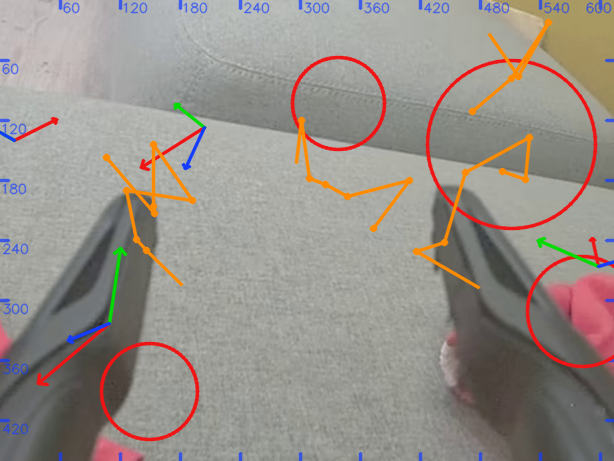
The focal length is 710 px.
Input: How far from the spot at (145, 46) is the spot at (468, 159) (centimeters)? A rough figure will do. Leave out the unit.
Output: 35
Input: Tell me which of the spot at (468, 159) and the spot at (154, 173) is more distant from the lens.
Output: spot at (468, 159)
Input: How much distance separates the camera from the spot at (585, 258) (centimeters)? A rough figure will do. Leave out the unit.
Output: 43
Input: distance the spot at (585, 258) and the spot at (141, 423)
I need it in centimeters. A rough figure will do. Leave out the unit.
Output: 29
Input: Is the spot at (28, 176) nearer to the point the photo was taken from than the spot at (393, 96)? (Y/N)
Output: Y
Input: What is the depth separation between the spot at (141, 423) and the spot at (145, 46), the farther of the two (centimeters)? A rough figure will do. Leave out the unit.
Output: 47
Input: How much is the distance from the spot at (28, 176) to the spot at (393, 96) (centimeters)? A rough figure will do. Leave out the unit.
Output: 43
